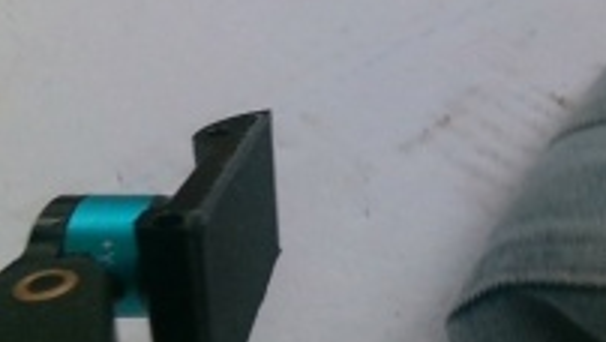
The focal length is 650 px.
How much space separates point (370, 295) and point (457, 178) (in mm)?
53

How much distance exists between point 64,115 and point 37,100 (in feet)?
0.037

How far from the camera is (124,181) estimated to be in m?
0.195

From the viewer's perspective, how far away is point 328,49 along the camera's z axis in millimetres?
245

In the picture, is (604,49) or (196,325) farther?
(604,49)

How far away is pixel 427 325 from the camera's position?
16.4 centimetres

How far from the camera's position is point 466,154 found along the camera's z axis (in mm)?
209

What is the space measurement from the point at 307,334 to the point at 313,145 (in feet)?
0.220

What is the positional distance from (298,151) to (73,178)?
0.065 m

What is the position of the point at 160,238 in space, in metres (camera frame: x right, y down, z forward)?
(-0.015, 0.007, 0.075)

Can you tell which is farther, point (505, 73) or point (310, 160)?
point (505, 73)

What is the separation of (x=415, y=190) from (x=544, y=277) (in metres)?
0.075

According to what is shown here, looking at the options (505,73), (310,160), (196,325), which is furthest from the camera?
(505,73)

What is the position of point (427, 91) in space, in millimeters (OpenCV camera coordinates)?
(45, -29, 231)

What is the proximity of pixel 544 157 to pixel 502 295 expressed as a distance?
4.3 centimetres

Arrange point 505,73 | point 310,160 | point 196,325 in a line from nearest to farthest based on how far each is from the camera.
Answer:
1. point 196,325
2. point 310,160
3. point 505,73

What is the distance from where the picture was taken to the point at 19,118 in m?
0.211

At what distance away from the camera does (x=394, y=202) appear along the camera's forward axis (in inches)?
7.59

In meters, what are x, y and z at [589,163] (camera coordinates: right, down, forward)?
(0.064, -0.002, 0.139)

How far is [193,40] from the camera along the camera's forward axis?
0.246m

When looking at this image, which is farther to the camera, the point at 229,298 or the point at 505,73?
the point at 505,73

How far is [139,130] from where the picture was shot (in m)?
0.210

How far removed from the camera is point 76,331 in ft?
0.208
